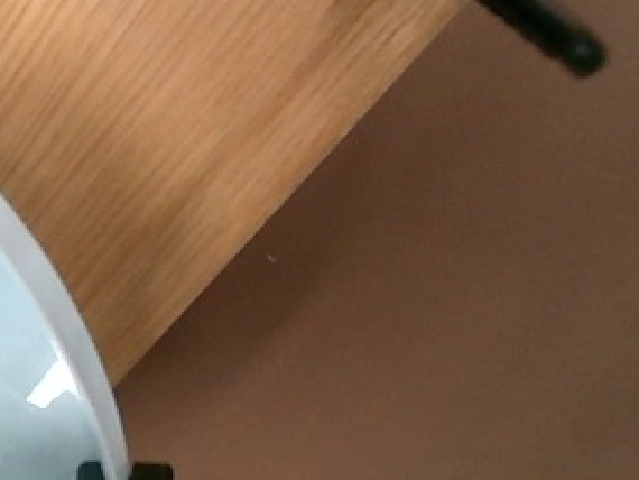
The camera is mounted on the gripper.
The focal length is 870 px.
From the camera's point of view, is the surface at (x=355, y=209) more than 7.8 inches away? Answer in JSON.
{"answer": true}
From the camera's point of view, is the surface at (x=501, y=281) more than 10 inches away? Answer in JSON.
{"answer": true}
From the camera's point of view, is the surface at (x=364, y=310) more than 9 inches away? Answer in JSON.
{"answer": true}
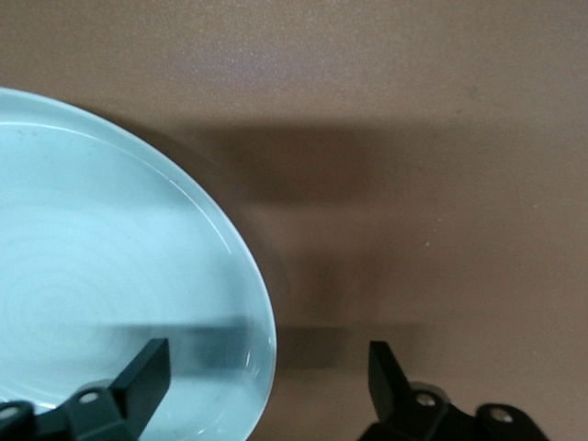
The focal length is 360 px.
From the camera's point of view, is the surface at (x=380, y=334) more than 4 inches away? Answer in JSON.
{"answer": true}
From the camera's point of view, is the surface at (x=91, y=273) more than 3.1 inches away? Answer in JSON.
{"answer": true}
From the camera's point of view, is the surface at (x=562, y=374) more than 11 inches away? Answer in JSON.
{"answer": false}
